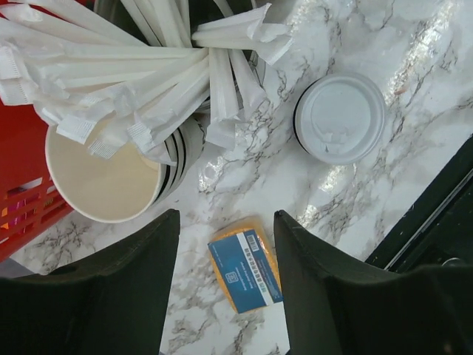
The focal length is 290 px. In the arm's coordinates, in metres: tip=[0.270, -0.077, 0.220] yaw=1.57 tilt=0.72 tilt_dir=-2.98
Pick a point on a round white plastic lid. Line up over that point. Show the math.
Round white plastic lid: at (338, 116)
Spot straight below the gripper: (258, 169)
Offset right in the image ≈ 0.087 m
Offset up in the image ≈ 0.060 m
Image right, in the arm's axes = (cos(yaw), sin(yaw)) = (cos(1.57), sin(1.57)) = (0.001, 1.000)
Image up, in the arm's axes = (-sin(yaw), cos(yaw)) = (-1.000, 0.001)
Move = offset right × image right + offset up × image up = 0.087 × (0.001, 1.000) + 0.060 × (-1.000, 0.001) = (-0.060, 0.087) m
Goal = tip + move = (0.270, -0.077) + (-0.060, 0.087) = (0.210, 0.010) m
Distance to move = √((-0.060)² + 0.087²) = 0.106 m
Lined up before moving (within 0.02 m)? 0.106 ≥ 0.02, so no
